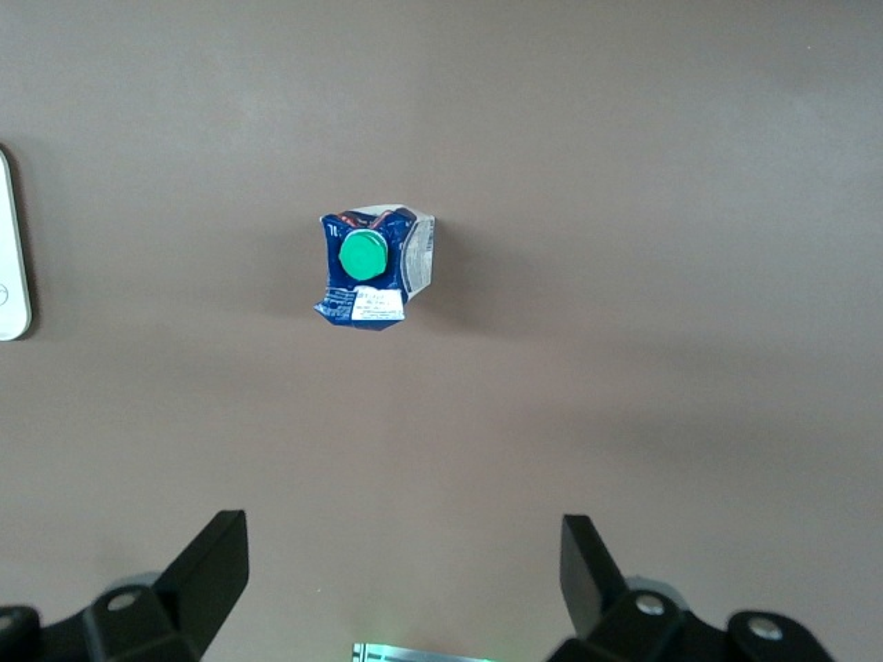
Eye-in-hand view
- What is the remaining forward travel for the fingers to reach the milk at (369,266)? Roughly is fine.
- Around 21 centimetres to go.
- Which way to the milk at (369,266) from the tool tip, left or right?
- The milk at (369,266)? left.
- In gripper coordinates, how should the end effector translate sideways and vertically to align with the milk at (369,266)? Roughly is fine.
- Go 4 centimetres left and 8 centimetres up.
